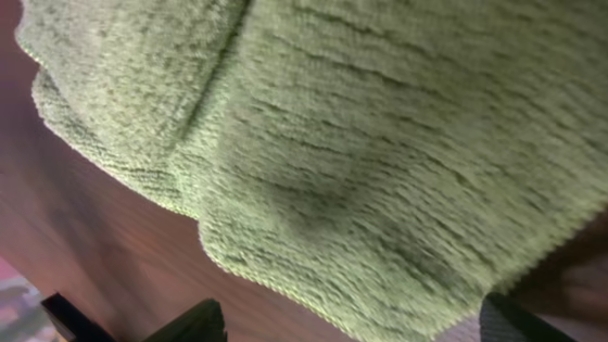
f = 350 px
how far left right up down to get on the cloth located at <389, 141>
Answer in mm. 11 mm to the right and 46 mm up.
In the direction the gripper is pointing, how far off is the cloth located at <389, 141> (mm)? 14 mm from the fingertips.
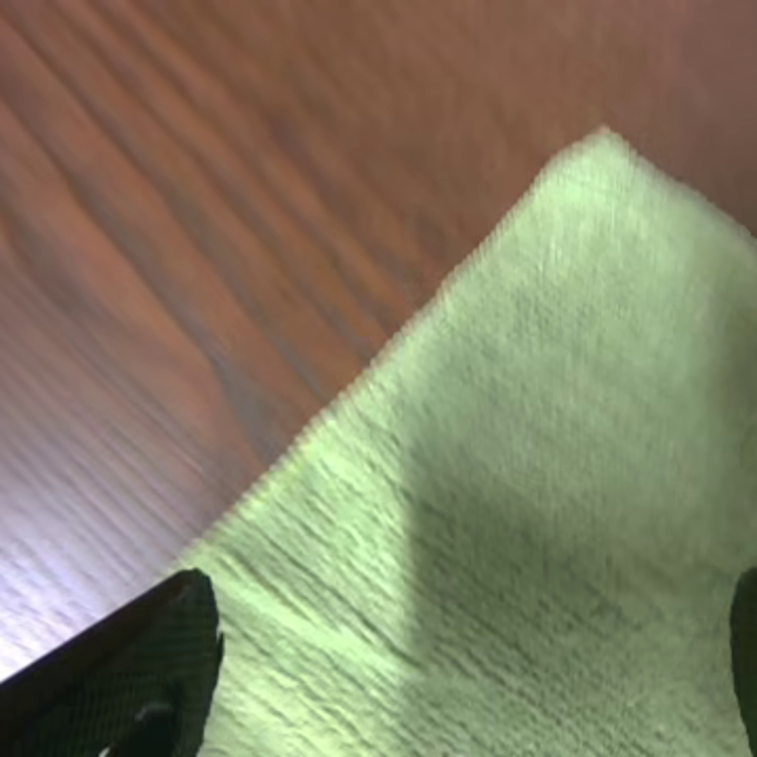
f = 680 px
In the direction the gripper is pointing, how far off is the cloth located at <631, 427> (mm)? 83 mm from the fingertips.
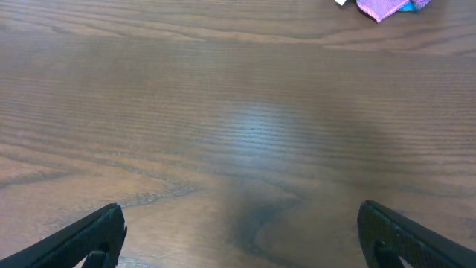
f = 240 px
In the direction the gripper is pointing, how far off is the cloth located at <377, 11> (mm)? 258 mm from the fingertips.
